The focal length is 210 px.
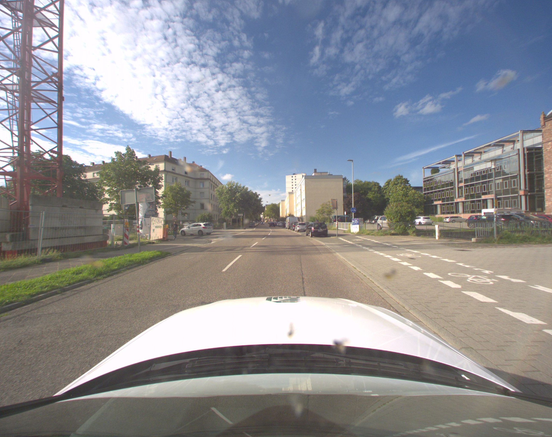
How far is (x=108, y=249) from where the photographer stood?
11605 mm

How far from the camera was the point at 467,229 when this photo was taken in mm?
18934

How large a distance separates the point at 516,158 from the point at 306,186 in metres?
45.5

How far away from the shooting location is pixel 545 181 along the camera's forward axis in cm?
3408

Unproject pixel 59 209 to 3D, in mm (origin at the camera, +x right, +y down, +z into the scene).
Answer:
(-11201, -477, 10952)

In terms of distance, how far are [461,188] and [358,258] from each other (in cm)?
6212

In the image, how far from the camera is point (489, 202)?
43397 millimetres

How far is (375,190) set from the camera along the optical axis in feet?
222

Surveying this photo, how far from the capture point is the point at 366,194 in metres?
67.1

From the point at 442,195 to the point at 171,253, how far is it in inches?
2702

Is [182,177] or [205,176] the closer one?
[182,177]

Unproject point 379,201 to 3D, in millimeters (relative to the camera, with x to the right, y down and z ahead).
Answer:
(32885, -5391, 65272)

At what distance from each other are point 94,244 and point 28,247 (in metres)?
4.01

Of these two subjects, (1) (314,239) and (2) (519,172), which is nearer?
(1) (314,239)

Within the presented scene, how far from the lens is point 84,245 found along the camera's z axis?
13.3 meters

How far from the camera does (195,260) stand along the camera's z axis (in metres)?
8.52

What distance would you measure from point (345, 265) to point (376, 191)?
79.6 meters

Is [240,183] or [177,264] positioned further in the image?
[240,183]

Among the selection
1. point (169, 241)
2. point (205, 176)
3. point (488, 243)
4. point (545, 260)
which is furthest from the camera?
point (205, 176)

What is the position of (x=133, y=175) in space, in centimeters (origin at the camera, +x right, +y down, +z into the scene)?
(-1463, -441, 2167)

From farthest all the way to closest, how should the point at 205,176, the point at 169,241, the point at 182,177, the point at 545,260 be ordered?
the point at 205,176
the point at 182,177
the point at 169,241
the point at 545,260

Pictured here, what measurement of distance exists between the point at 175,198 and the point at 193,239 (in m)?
15.4

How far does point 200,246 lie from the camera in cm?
1362
